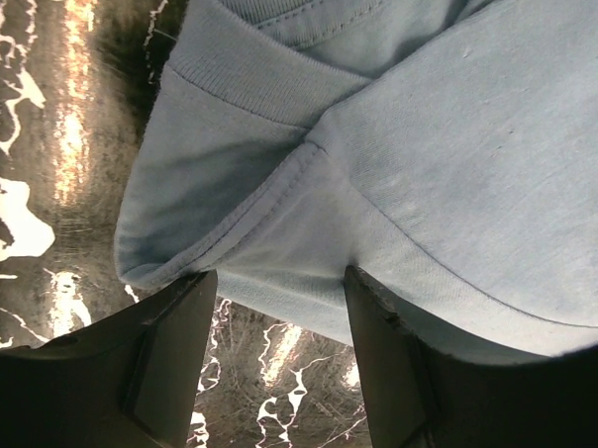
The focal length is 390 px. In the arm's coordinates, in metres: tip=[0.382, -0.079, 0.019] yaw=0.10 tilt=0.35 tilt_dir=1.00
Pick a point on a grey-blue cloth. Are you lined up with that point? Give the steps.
Grey-blue cloth: at (401, 132)
Going straight down, the gripper lands at: (277, 275)
Error right in the picture ≈ 0.039 m
Error up in the picture ≈ 0.056 m
Picture right, in the arm's axes = (cos(yaw), sin(yaw)) = (cos(0.10), sin(0.10)) = (0.995, 0.100)
Picture up, in the arm's axes = (-sin(yaw), cos(yaw)) = (-0.100, 0.995)
Move = error right × picture right + error up × picture up = 0.039 × (0.995, 0.100) + 0.056 × (-0.100, 0.995) = (0.033, 0.060) m
New position = tip + move = (0.382, -0.079) + (0.033, 0.060) = (0.415, -0.019) m
Distance to move = √(0.033² + 0.060²) = 0.068 m
Lined up (within 0.02 m)? 0.068 ≥ 0.02, so no
